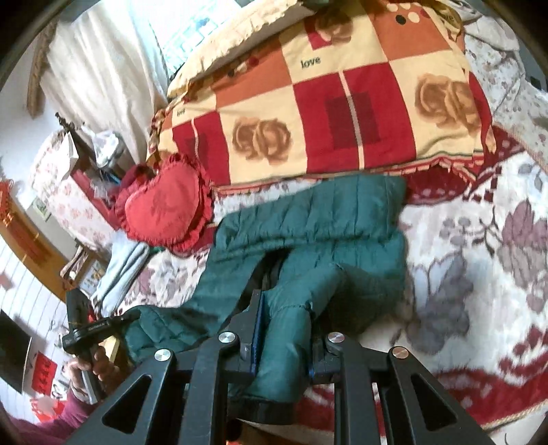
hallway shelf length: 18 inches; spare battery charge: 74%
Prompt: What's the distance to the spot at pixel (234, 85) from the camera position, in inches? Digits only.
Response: 19.9

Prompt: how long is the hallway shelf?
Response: 18 inches

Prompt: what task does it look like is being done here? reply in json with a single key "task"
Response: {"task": "folding or laying out a dark green garment on a bed"}

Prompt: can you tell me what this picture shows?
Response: a wide-angle view of a bedroom where handheld grippers are working with a dark green piece of clothing on a bed with patterned covers.

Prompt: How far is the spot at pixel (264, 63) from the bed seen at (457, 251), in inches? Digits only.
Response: 24.9

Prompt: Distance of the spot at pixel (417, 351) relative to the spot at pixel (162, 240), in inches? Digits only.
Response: 32.9

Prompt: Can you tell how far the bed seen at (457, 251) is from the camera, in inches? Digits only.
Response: 9.0

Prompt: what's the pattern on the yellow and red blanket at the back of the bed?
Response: checks with roses

